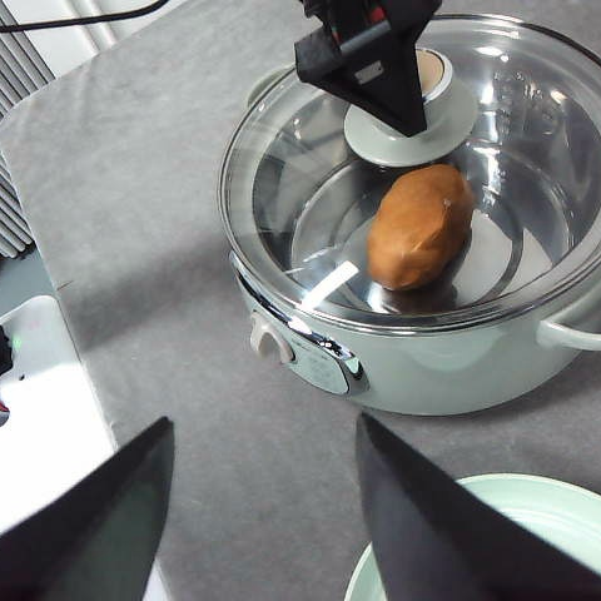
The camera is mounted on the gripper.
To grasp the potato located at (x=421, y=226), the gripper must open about 2.5 in.
